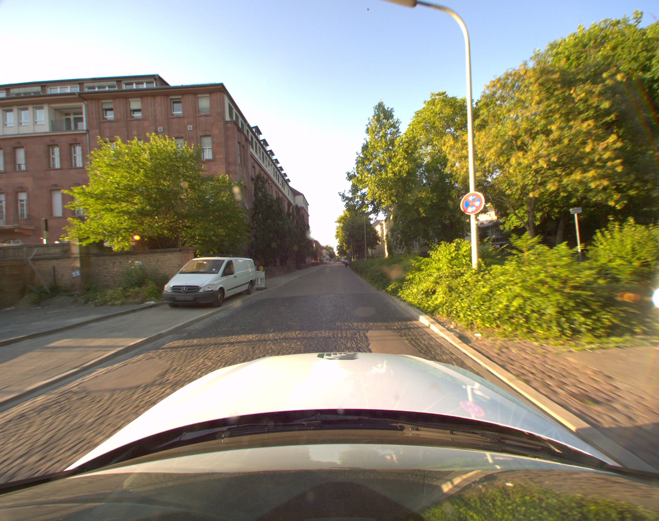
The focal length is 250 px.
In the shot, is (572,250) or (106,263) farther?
(106,263)

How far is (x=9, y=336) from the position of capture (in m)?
6.48

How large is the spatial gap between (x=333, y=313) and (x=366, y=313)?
103 cm

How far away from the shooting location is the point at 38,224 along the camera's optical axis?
76.7ft

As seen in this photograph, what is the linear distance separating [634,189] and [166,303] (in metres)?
19.2

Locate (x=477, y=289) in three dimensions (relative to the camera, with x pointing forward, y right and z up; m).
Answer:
(5.62, 3.27, -0.68)

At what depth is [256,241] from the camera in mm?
25976

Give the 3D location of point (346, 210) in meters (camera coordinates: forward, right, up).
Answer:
(25.33, 1.23, 4.94)

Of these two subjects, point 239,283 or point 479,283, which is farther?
point 239,283

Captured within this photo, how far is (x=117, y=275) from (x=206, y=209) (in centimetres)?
501

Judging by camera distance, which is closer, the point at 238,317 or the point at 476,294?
the point at 476,294

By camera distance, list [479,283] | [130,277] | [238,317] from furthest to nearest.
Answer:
[130,277] > [238,317] > [479,283]

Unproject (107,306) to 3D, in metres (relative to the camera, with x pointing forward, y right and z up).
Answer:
(10.25, -9.40, -1.94)

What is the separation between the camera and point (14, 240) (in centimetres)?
2337

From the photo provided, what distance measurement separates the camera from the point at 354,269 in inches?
1245

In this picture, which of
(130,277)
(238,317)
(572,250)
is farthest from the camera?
(130,277)

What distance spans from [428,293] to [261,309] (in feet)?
19.6

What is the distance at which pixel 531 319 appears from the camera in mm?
4508

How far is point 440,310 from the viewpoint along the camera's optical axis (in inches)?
237

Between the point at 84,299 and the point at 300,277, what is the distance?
18370mm

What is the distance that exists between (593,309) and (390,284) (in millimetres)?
6973

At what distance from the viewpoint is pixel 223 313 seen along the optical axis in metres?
9.07

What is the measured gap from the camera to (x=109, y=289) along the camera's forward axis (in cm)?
1168
